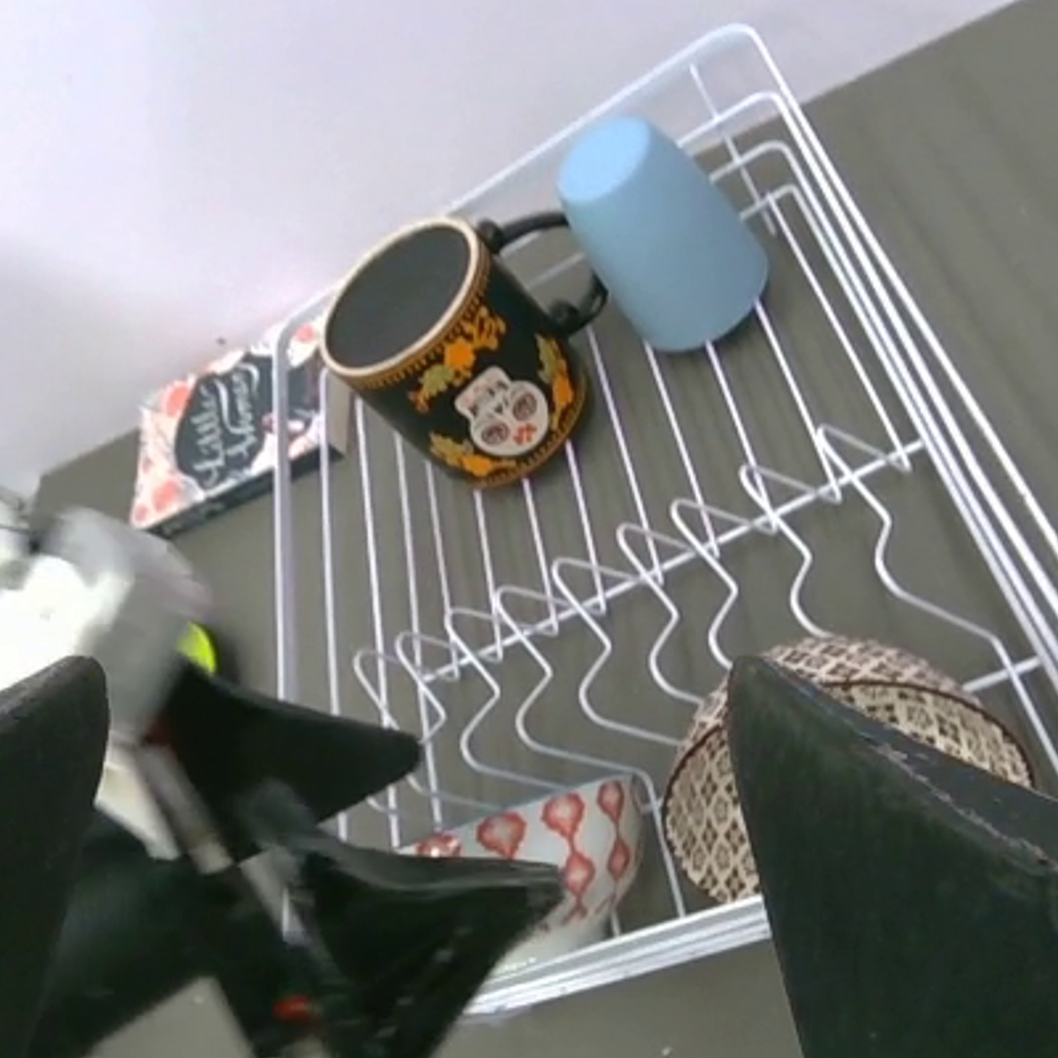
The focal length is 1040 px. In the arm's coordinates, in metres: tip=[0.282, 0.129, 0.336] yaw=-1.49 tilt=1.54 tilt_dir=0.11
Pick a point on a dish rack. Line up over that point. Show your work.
Dish rack: pixel (654, 556)
Spot straight below the gripper: (958, 1051)
Gap right in the image ≈ -0.074 m
Gap up in the image ≈ 0.230 m
Image right, in the arm's axes = (cos(yaw), sin(yaw)) = (cos(-1.49), sin(-1.49)) = (0.081, -0.997)
Image up, in the arm's axes = (-sin(yaw), cos(yaw)) = (0.997, 0.081)
Move = gap right × image right + gap up × image up = -0.074 × (0.081, -0.997) + 0.230 × (0.997, 0.081) = (0.223, 0.092) m
Target = tip + move = (0.282, 0.129) + (0.223, 0.092) = (0.505, 0.221) m
Length of the move = √(0.223² + 0.092²) = 0.241 m
Lined up to begin with (within 0.02 m)? 0.241 ≥ 0.02, so no
